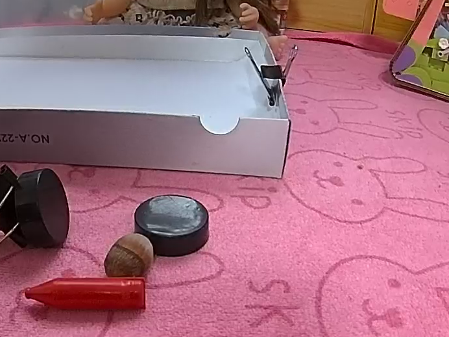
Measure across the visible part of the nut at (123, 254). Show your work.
True span ≈ 1.9 cm
Endpoints: (106, 254), (154, 254)
Span in the image = 154 − 106 = 48 px
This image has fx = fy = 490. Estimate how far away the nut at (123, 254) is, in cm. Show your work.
Depth = focal length × true span ÷ span in the image = 490 × 1.9 ÷ 48 = 19.4 cm
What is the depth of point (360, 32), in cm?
56.1
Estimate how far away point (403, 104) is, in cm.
39.0
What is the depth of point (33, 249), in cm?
20.9
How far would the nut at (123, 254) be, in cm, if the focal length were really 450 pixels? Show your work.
Depth = focal length × true span ÷ span in the image = 450 × 1.9 ÷ 48 = 17.8 cm
